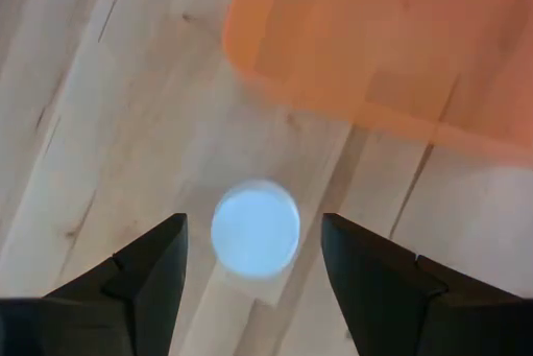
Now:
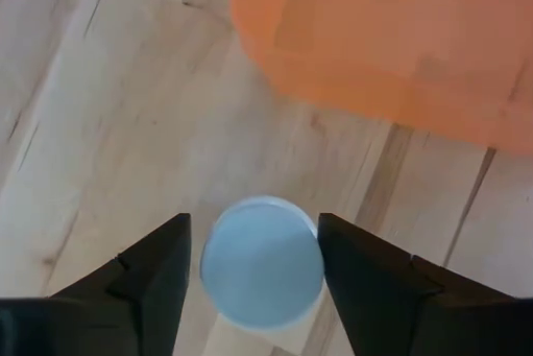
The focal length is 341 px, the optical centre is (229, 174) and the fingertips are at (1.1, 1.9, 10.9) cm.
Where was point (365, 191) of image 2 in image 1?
[330, 177]
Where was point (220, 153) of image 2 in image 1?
[214, 146]
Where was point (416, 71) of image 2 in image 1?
[369, 88]
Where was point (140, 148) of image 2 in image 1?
[147, 141]
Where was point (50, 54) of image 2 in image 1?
[69, 58]
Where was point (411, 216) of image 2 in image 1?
[366, 197]
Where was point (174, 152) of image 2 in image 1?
[176, 145]
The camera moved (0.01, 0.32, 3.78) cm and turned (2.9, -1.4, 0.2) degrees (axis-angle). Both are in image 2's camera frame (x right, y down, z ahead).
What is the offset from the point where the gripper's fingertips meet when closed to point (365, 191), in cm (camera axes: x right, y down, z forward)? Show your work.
Match in image 1: (330, 177)
Lens distortion: small
With the camera's turn undone = (330, 177) rotated by (-2.9, 1.4, -0.2) degrees = (339, 194)
Disparity in x = 339 − 365 = -26 px
Pixels from centre = 339 − 229 = 110 px
Depth = (focal length × move right − pixels from centre × move ahead) / disparity = (341 × 0.01 − 110 × 3.78) / (-26) = (3.41 − 415.8) / (-26) = -412.39 / (-26) = 15.9 cm
Right of the camera = (x − centre x) × depth / focal length = (365 − 229) × 15.9 / 341 = 6.3 cm
Down from the camera = (y − centre y) × depth / focal length = (191 − 174) × 15.9 / 341 = 0.8 cm
From the fingertips = (right, down, depth) − fingertips = (6.3, 0.8, 15.9) − (1.1, 1.9, 10.9) = (5.2, -1.1, 5.0) cm
Between the fingers? no
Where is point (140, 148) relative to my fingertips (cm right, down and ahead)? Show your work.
Match in image 1: (147, 141)
Lens distortion: small
With the camera's turn undone = (147, 141) rotated by (-2.9, 1.4, -0.2) degrees = (156, 159)
Disparity in x = 156 − 140 = 16 px
Pixels from centre = 156 − 229 = -73 px
Depth = (focal length × move right − pixels from centre × move ahead) / disparity = (341 × 0.01 − (-73) × 3.78) / 16 = (3.41 − (-275.94)) / 16 = 279.35 / 16 = 17.5 cm
Right of the camera = (x − centre x) × depth / focal length = (140 − 229) × 17.5 / 341 = -4.6 cm
Down from the camera = (y − centre y) × depth / focal length = (148 − 174) × 17.5 / 341 = -1.3 cm
From the fingertips = (right, down, depth) − fingertips = (-4.6, -1.3, 17.5) − (1.1, 1.9, 10.9) = (-5.7, -3.2, 6.6) cm
Between the fingers? no
